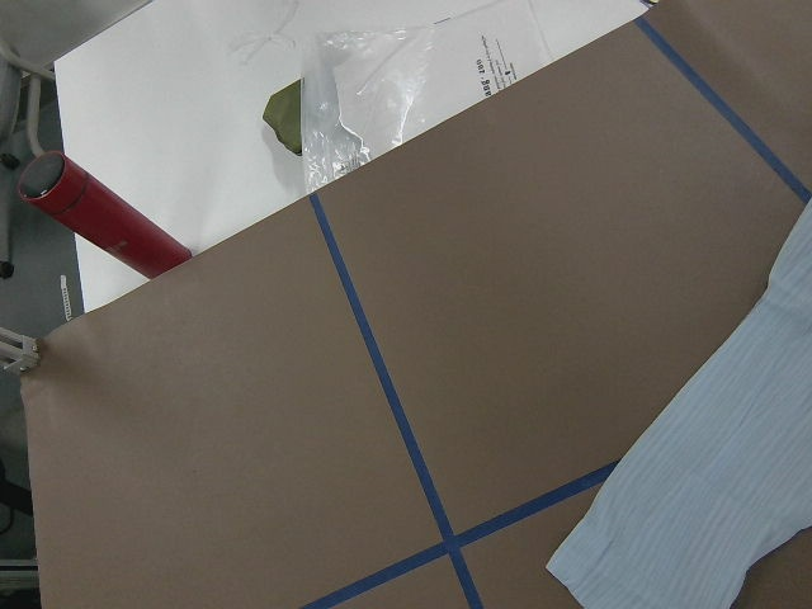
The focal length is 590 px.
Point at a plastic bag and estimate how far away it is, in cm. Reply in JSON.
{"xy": [378, 88], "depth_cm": 80.9}
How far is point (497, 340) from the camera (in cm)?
53.8
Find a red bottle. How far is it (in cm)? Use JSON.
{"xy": [55, 184], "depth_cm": 62.3}
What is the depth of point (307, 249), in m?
0.639
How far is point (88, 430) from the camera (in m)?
0.631
